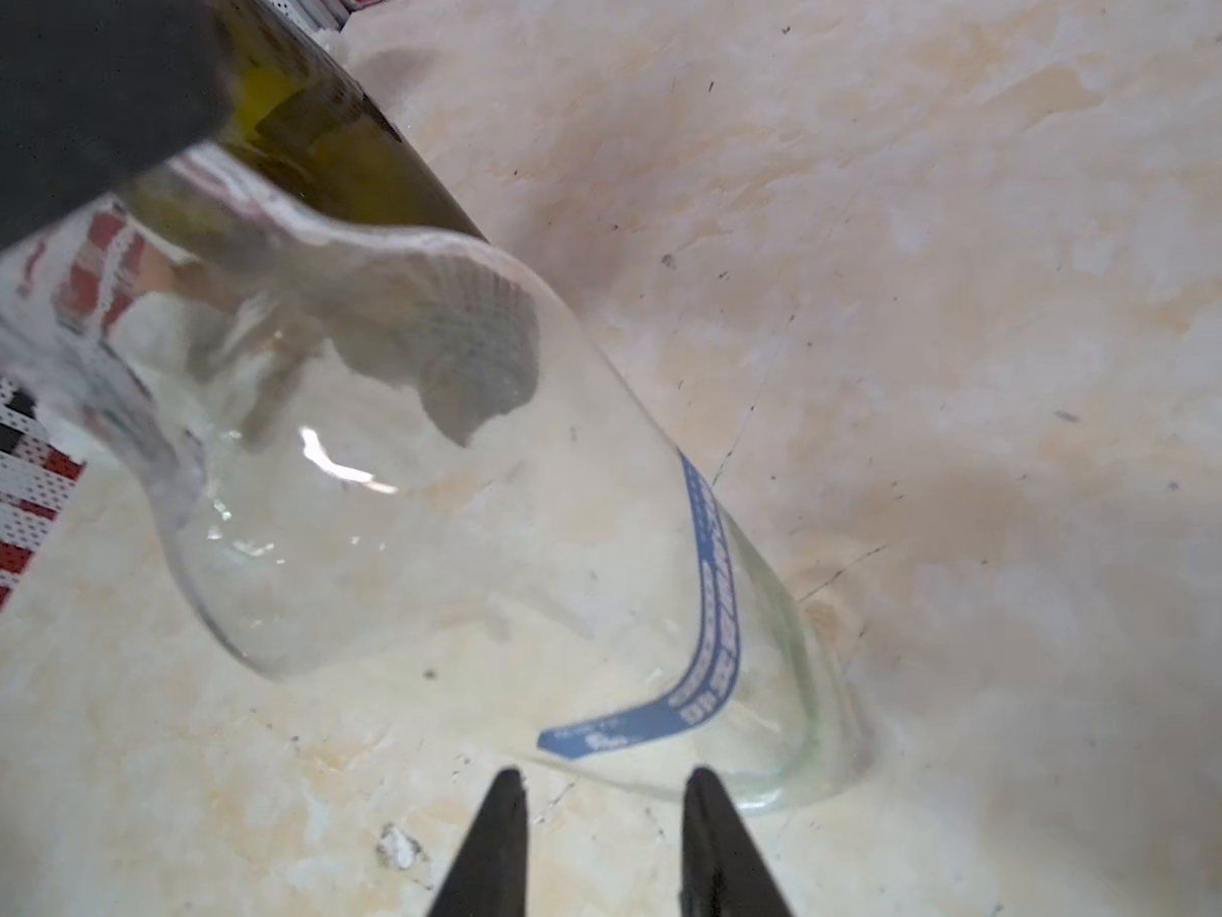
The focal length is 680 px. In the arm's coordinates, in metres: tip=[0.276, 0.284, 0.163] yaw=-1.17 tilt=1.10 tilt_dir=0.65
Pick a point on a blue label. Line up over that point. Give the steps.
Blue label: at (699, 696)
Going straight down, the gripper lands at: (811, 868)
Offset right in the image ≈ 0.009 m, after correcting for the viewing angle (in raw pixels, the point is left of the landing spot)
Offset up in the image ≈ 0.020 m
Image right, in the arm's axes = (cos(yaw), sin(yaw)) = (cos(-1.17), sin(-1.17)) = (0.390, -0.921)
Image up, in the arm's axes = (-sin(yaw), cos(yaw)) = (0.921, 0.390)
Move = offset right × image right + offset up × image up = 0.009 × (0.390, -0.921) + 0.020 × (0.921, 0.390) = (0.022, 0.000) m
Target = tip + move = (0.276, 0.284) + (0.022, 0.000) = (0.298, 0.284) m
Length of the move = √(0.022² + 0.000²) = 0.022 m
Lined up to begin with (within 0.02 m)? 0.022 ≥ 0.02, so no
